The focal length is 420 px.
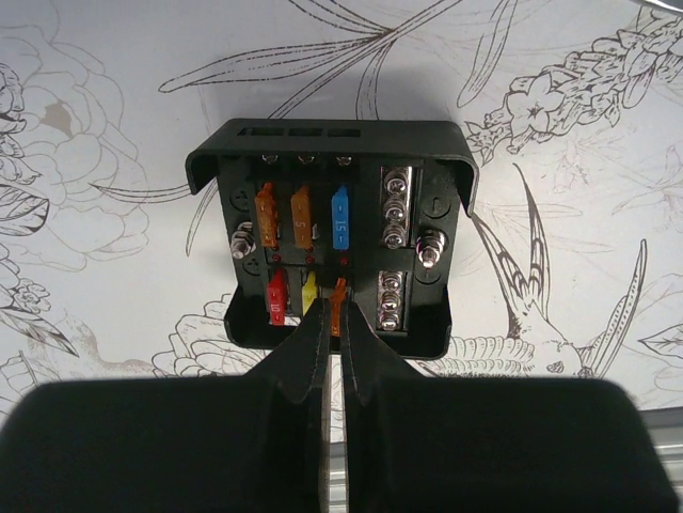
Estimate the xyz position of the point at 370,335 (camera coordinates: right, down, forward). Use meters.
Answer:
(0.007, 0.019, 0.106)

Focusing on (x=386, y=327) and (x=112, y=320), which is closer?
(x=386, y=327)

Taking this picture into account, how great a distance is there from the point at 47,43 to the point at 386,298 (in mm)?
148

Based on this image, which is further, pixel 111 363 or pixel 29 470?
pixel 111 363

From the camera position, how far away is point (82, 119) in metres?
0.157

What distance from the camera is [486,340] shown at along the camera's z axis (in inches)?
7.93

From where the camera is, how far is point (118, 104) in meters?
0.153

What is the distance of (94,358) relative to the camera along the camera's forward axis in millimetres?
243

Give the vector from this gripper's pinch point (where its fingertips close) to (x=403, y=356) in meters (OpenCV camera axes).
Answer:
(0.030, 0.020, 0.011)

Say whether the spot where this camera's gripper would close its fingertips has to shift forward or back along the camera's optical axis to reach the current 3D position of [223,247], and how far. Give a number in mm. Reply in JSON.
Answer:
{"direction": "forward", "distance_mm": 36}

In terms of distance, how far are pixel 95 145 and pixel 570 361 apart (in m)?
0.234

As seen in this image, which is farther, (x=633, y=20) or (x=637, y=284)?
(x=637, y=284)

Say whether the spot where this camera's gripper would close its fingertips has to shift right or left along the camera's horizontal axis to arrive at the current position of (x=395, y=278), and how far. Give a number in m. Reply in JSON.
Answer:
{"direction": "right", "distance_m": 0.026}

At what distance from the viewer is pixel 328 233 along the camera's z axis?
0.467 ft

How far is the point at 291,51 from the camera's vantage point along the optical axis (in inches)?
5.37

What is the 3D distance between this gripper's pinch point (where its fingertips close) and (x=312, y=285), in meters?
0.009

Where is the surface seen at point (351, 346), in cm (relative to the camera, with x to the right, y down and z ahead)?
(0.2, 2.1, 9.7)

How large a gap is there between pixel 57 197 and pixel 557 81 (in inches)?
7.90

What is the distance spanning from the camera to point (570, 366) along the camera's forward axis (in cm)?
20.6

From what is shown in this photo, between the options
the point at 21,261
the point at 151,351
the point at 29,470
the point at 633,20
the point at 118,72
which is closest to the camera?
the point at 29,470

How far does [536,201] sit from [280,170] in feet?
0.316

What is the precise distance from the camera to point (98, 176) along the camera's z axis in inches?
6.74

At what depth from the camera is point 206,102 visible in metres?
0.149

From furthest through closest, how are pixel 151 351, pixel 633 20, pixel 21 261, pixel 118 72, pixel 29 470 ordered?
1. pixel 151 351
2. pixel 21 261
3. pixel 118 72
4. pixel 633 20
5. pixel 29 470

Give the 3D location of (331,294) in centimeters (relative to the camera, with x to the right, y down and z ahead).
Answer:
(-0.4, 1.3, 15.3)

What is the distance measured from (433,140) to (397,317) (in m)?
0.068

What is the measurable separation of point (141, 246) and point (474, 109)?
0.152 metres
